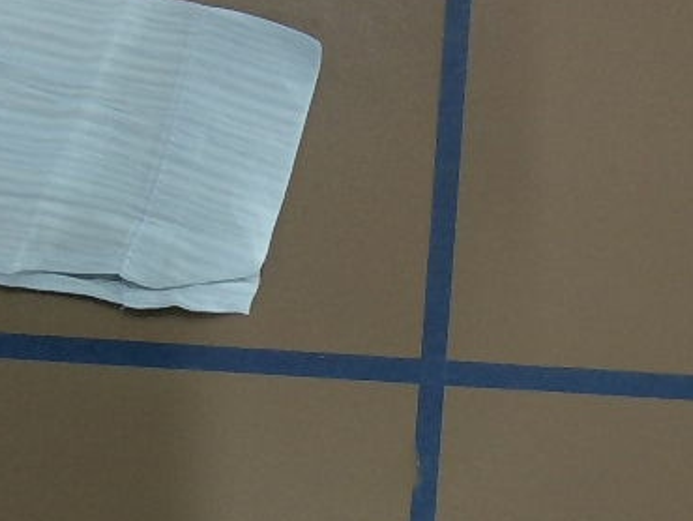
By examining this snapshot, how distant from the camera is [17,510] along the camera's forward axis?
0.32m

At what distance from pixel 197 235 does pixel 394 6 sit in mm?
118

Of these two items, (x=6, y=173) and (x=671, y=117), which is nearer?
(x=6, y=173)

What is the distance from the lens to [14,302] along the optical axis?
0.33 meters

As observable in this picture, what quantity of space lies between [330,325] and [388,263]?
0.03 metres

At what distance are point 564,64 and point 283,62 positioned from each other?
0.360 feet

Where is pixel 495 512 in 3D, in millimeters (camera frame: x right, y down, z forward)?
(59, 99, 340)

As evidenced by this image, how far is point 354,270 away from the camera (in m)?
0.34

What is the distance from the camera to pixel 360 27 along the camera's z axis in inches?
13.69

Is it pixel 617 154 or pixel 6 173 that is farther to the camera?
pixel 617 154

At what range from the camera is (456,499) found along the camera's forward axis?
0.34m

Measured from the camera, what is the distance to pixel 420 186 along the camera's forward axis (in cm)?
34.5

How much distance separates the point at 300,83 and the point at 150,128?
0.199 feet

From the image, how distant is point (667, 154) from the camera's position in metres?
0.35

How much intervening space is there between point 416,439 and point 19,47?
21.7 cm

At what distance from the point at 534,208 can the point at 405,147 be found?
0.184 ft

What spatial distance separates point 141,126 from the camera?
33.6 cm

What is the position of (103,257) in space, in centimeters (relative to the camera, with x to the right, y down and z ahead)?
(-9.3, -0.1, 32.9)

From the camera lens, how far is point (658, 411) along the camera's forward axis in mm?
348

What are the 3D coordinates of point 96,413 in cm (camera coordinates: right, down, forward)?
(-9.8, 5.9, 32.9)
